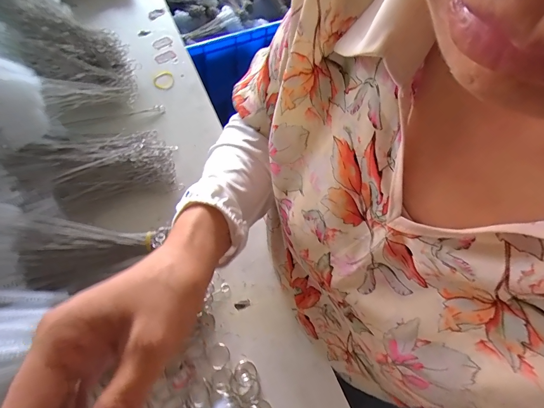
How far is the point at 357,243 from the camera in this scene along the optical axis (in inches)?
8.35

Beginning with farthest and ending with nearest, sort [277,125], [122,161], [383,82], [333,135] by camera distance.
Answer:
[122,161] → [277,125] → [333,135] → [383,82]

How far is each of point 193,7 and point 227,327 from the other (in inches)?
41.95

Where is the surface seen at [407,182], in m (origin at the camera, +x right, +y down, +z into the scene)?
(0.077, -0.012, 0.172)

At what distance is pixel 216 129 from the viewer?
48.8cm

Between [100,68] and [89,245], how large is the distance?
29.0 cm

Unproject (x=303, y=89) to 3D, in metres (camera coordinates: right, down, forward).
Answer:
(0.023, -0.083, 0.217)

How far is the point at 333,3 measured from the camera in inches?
7.43

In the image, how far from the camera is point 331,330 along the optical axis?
306mm

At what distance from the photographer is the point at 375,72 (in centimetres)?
17.6

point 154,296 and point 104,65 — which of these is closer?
point 154,296

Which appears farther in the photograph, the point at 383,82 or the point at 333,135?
the point at 333,135

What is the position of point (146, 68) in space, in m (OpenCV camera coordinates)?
(-0.220, -0.237, 0.531)

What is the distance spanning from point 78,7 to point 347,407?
0.804m

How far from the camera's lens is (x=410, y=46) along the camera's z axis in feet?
0.481

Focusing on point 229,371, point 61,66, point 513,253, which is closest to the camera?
point 513,253

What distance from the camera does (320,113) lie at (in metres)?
0.223

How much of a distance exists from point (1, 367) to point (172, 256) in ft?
0.628

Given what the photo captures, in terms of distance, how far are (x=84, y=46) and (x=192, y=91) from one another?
0.547 feet

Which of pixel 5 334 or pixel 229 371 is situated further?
pixel 229 371

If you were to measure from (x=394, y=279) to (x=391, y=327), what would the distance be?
3.3 centimetres

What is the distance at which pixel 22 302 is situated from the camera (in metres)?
0.292

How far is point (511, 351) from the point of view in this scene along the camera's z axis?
162mm
